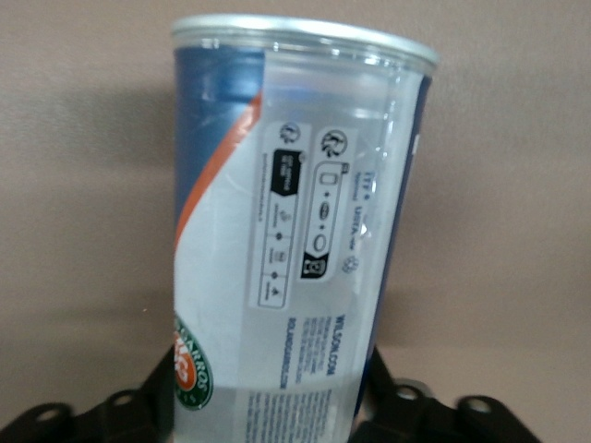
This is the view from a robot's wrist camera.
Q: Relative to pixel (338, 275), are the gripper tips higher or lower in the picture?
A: lower
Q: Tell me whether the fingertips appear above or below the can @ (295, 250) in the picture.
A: below
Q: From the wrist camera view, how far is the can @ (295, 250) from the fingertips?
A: ~3.4 inches
